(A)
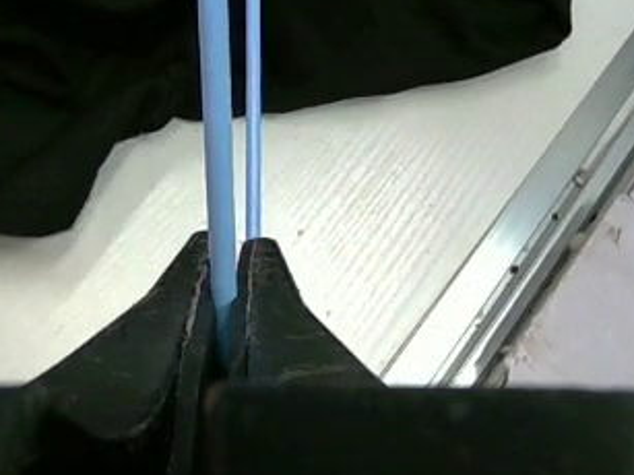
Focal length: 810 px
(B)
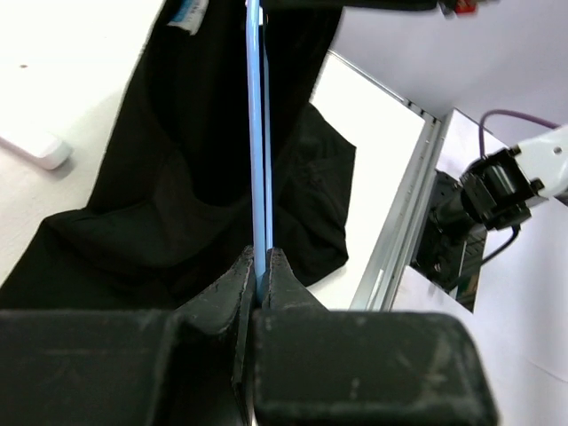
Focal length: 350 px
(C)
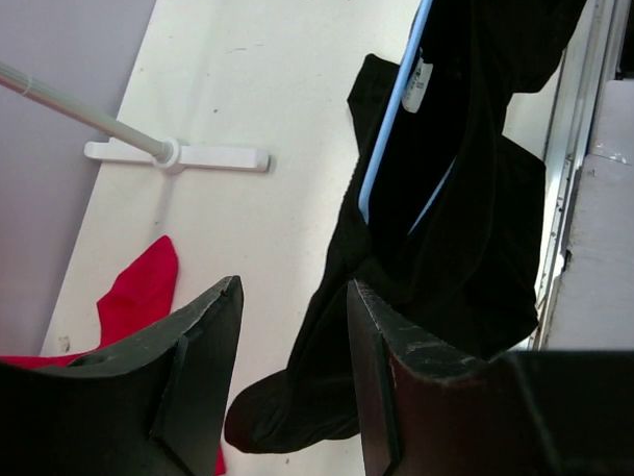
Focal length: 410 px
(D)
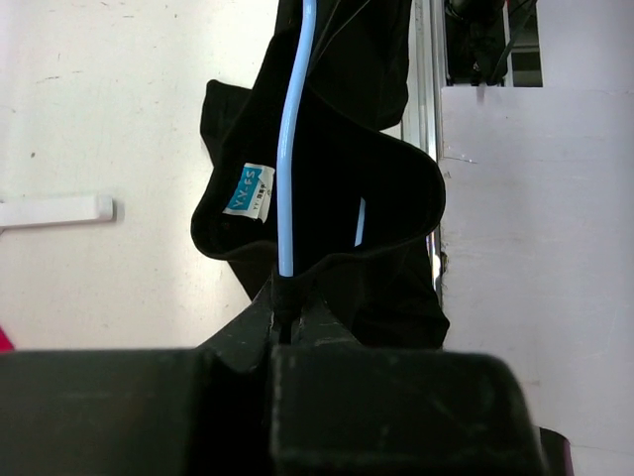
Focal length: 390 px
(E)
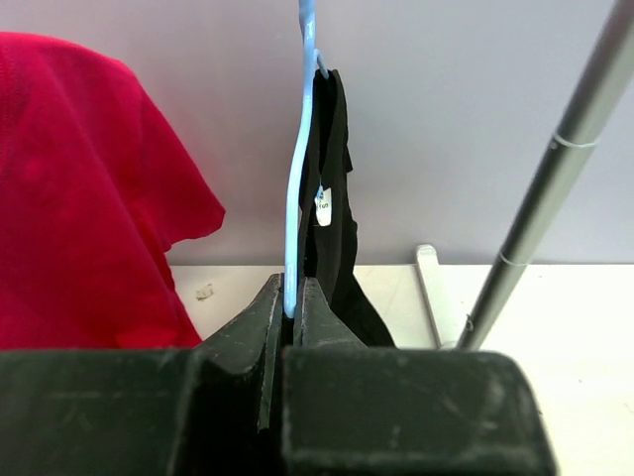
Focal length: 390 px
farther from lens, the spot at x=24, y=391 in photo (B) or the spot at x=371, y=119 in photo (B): the spot at x=371, y=119 in photo (B)
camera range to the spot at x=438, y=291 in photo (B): 0.467 m
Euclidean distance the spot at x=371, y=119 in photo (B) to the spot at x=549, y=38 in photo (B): 0.297 m
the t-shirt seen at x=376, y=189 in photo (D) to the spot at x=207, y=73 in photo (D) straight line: 0.406 m
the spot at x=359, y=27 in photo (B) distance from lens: 0.649 m
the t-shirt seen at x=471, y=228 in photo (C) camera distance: 0.231 m
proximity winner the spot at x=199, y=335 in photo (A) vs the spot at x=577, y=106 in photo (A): the spot at x=199, y=335 in photo (A)
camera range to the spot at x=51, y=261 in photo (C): 0.695 m
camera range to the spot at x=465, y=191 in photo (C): 0.216 m
